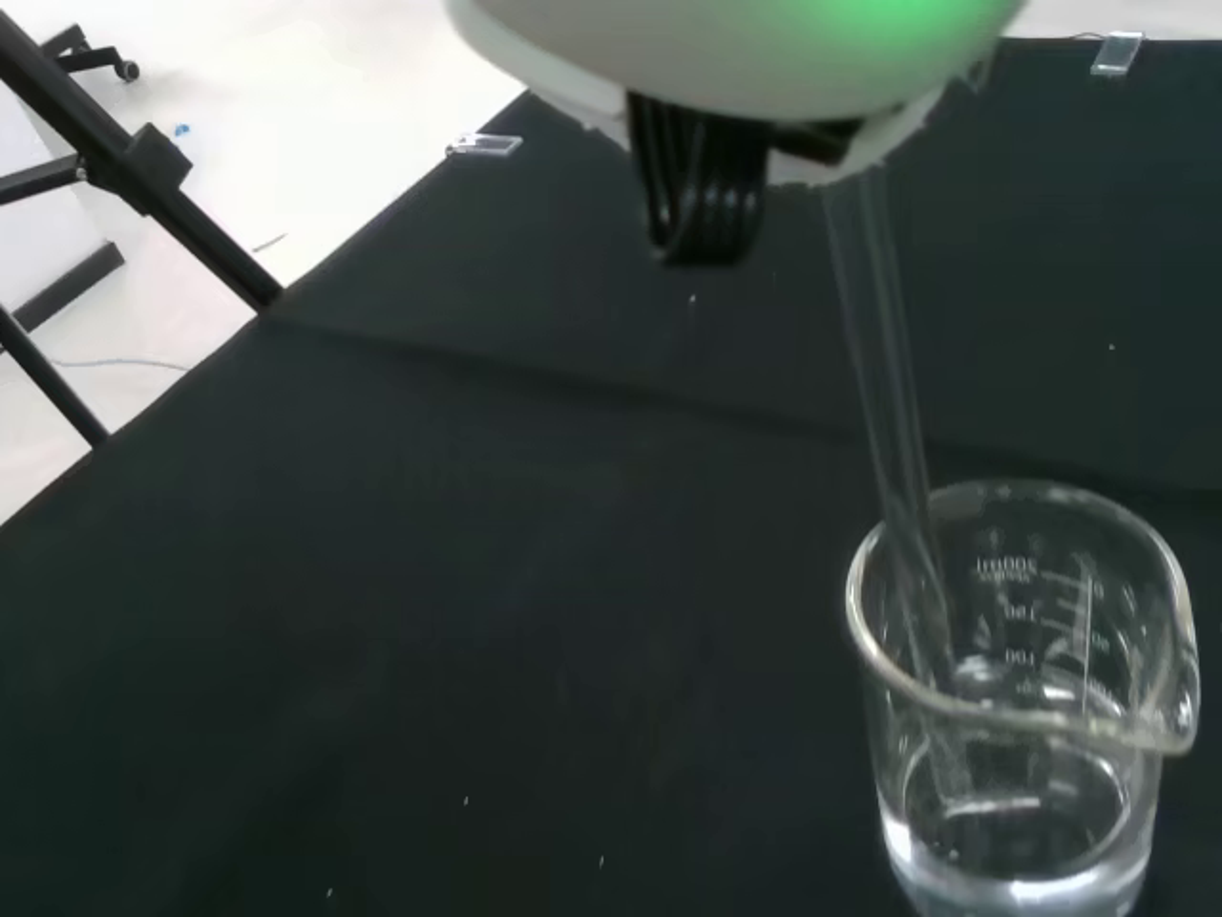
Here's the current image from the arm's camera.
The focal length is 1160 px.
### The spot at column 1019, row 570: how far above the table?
7.5 cm.

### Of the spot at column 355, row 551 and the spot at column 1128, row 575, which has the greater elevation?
The spot at column 1128, row 575.

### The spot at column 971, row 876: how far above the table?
3.3 cm.

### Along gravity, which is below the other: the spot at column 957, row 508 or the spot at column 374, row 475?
The spot at column 374, row 475.

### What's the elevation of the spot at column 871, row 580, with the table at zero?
9.5 cm.

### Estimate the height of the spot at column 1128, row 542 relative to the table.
9.5 cm.

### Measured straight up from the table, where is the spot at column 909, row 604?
7.6 cm.

